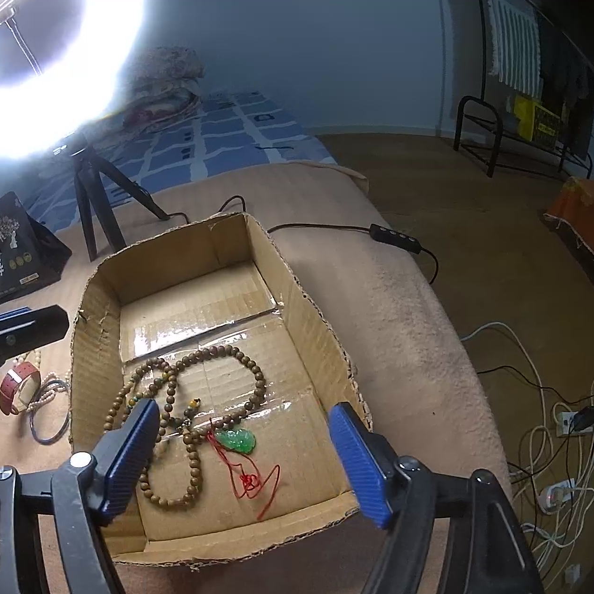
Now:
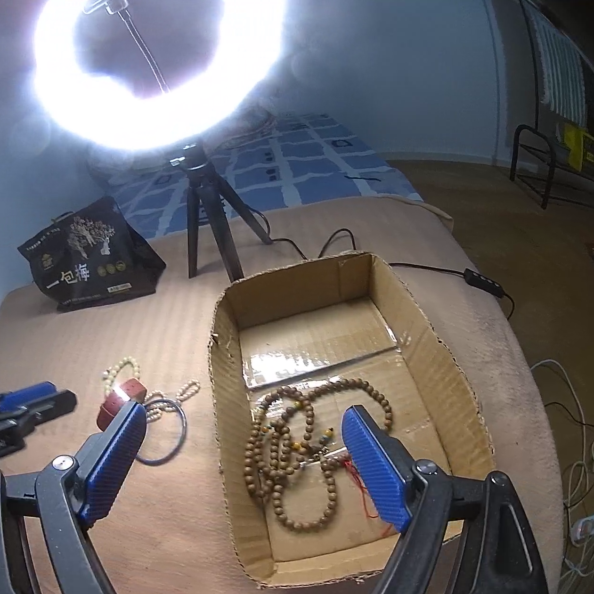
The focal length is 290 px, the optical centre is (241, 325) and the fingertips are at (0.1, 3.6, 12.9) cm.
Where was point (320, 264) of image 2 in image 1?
[188, 230]
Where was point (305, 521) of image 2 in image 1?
[171, 498]
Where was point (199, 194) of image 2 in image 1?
[81, 178]
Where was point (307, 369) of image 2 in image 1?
[177, 339]
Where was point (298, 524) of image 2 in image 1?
[163, 501]
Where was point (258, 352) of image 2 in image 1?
[135, 325]
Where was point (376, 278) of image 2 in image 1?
[252, 238]
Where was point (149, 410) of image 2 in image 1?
[45, 391]
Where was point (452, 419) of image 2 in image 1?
[329, 386]
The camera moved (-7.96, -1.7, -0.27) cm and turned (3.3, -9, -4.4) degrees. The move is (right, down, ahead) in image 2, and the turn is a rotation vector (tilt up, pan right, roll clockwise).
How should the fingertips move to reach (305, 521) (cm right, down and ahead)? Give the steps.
Same point in image 1: (171, 498)
Lens distortion: too large to triangulate
Estimated depth ≈ 17.8 cm
Right of the camera ≈ 4.8 cm
Down from the camera ≈ 14.7 cm
Offset = (right, down, depth) − fingertips = (4.8, 14.7, 17.8) − (0.1, 3.6, 12.9) = (4.7, 11.1, 4.9) cm
Would closing now pinch that exact spot? no
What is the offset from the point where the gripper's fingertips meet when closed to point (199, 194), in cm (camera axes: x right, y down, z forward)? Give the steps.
Same point in image 1: (81, 178)
Lens distortion: too large to triangulate
Estimated depth ≈ 30.0 cm
Right of the camera ≈ -4.7 cm
Down from the camera ≈ -14.7 cm
Offset = (right, down, depth) − fingertips = (-4.7, -14.7, 30.0) − (0.1, 3.6, 12.9) = (-4.8, -18.3, 17.1) cm
Would closing now pinch that exact spot? no
